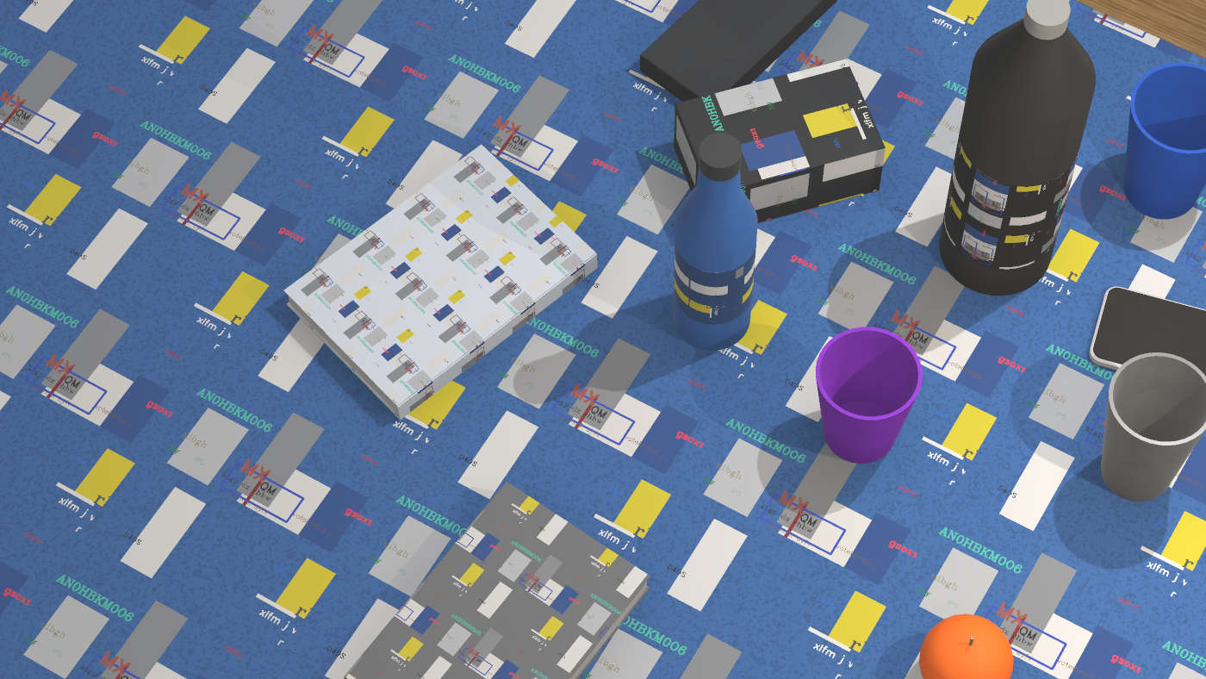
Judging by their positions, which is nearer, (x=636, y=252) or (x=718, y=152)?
(x=718, y=152)

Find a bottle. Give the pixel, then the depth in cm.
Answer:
[715,251], 196.9 cm

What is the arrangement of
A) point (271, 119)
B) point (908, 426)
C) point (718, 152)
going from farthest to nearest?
point (271, 119) → point (908, 426) → point (718, 152)

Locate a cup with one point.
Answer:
(866,389)

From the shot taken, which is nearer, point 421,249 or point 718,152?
point 718,152

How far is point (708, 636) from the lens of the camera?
77.71 inches

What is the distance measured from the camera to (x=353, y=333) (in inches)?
81.76

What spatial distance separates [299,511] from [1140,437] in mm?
616

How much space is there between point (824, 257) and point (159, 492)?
0.543m

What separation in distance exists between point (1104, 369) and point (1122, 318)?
0.044 m

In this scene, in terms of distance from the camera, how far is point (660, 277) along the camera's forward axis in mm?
2124

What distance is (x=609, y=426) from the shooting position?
81.08 inches

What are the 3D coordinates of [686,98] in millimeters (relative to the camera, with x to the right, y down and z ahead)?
(67, -194, 2198)

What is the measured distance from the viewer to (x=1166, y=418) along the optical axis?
201.1 centimetres

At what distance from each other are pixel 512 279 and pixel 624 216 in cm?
11.4

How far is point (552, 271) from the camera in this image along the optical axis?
2103mm

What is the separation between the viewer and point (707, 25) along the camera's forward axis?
2.215 m

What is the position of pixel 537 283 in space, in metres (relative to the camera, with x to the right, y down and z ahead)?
(-0.051, -0.043, 2.097)

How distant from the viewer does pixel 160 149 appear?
7.177ft
